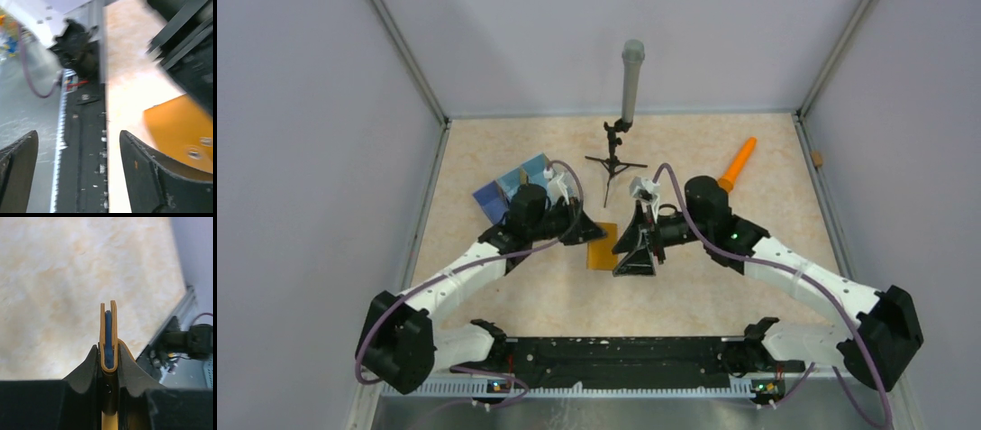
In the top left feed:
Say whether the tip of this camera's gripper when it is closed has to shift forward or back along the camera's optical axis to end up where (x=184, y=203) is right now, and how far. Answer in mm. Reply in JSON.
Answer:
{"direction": "back", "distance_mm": 85}

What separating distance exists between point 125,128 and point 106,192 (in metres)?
0.130

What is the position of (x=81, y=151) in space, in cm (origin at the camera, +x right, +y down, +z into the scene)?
(-5.5, 10.0, 42.1)

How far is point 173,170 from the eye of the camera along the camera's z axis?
79 mm

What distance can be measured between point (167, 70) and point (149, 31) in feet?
1.167

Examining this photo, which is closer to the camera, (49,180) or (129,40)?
(49,180)

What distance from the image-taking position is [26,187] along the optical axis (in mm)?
115

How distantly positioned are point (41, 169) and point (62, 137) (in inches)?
3.56

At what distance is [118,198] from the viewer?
352mm

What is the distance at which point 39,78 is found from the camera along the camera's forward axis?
0.604 metres

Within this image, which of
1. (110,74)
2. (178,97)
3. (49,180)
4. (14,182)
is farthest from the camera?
(110,74)

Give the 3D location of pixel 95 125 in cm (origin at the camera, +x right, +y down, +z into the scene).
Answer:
(-2.6, 4.4, 43.7)

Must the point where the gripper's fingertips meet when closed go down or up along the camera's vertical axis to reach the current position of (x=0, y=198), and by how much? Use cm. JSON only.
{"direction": "down", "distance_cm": 1.8}

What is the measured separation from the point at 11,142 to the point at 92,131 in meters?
0.270

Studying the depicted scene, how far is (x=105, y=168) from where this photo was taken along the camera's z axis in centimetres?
38.6

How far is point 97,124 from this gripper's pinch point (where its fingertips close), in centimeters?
29.0

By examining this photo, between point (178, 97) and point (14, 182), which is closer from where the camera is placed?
point (14, 182)

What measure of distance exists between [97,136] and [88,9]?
456 millimetres

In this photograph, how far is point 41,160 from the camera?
0.457m

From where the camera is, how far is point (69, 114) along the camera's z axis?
1.574 feet

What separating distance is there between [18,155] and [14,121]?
525 millimetres

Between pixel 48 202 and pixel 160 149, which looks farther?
pixel 48 202

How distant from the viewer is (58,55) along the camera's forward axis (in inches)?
15.99

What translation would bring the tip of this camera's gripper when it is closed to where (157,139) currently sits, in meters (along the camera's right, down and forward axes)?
(0.078, 0.015, 0.074)

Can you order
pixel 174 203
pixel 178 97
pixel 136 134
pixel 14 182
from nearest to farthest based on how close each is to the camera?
pixel 174 203 → pixel 14 182 → pixel 178 97 → pixel 136 134

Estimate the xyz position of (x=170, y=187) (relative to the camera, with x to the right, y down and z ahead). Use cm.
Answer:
(2.3, 2.9, 7.1)

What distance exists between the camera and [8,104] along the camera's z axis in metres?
0.618
